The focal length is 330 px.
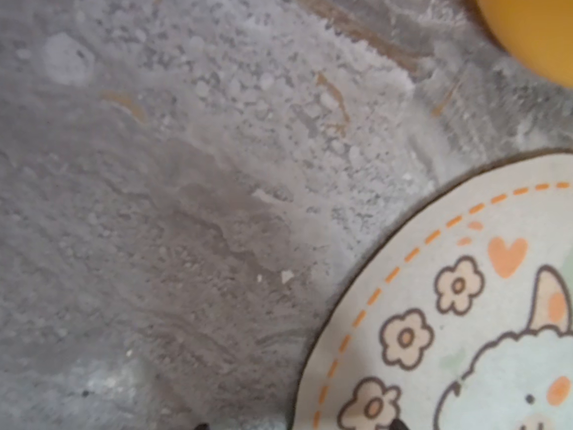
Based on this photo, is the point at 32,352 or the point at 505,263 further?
the point at 505,263

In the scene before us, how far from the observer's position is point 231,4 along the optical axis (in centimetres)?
8.4

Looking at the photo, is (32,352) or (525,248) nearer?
(32,352)

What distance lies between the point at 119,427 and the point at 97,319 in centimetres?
2.9

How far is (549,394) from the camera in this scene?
112 millimetres

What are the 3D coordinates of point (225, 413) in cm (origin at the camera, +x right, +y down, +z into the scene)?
(-1.7, 5.3, 9.3)

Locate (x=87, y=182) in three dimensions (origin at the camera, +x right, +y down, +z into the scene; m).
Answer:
(-0.047, -0.007, 0.082)

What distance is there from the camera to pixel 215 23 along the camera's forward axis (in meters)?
0.084

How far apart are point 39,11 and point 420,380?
13.4 cm

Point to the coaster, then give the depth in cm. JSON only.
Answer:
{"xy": [555, 354], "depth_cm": 11.0}

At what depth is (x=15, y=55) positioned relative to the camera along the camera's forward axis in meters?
0.077

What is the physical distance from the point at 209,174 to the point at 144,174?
0.050 ft

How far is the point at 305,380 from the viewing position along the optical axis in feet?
0.314

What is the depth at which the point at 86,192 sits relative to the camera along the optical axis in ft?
0.270

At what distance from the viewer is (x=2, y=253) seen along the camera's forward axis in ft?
0.262

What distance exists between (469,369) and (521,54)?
89mm

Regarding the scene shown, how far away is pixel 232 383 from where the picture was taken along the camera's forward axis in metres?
0.092
